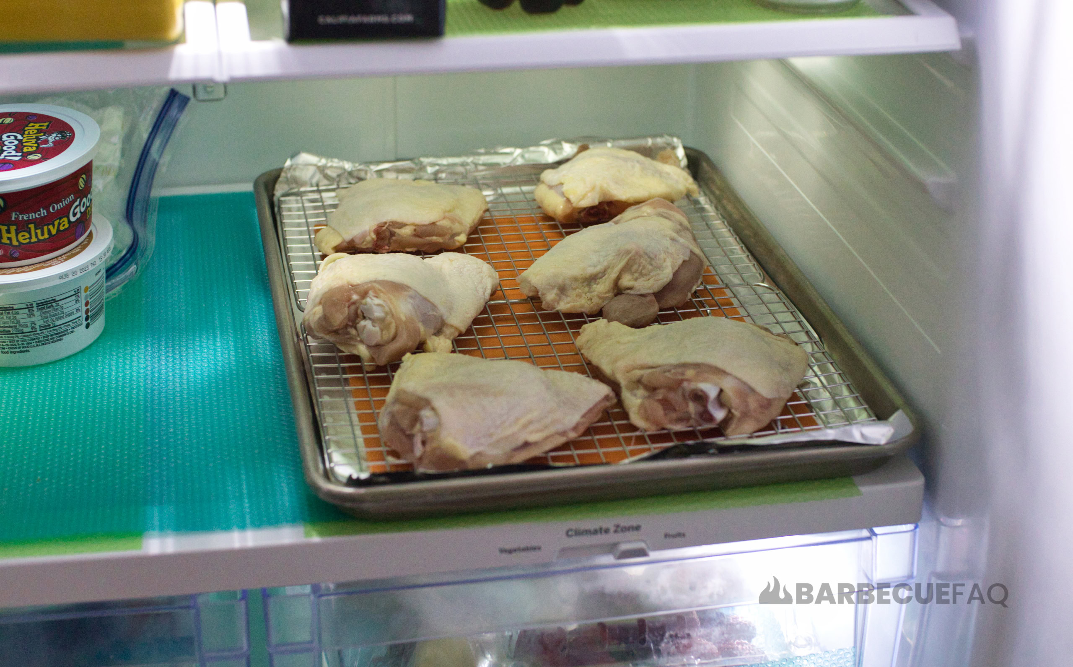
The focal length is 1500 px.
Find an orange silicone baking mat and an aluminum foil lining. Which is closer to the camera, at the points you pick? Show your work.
Orange silicone baking mat: pixel (547, 330), depth ≈ 81.0 cm
Aluminum foil lining: pixel (540, 161), depth ≈ 97.9 cm
Comparison: 81.0 < 97.9
Closer to the camera: orange silicone baking mat
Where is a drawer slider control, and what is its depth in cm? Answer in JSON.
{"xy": [607, 550], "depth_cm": 70.8}
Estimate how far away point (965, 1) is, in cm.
67.6
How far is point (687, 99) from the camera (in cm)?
103.2
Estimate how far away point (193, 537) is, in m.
0.68
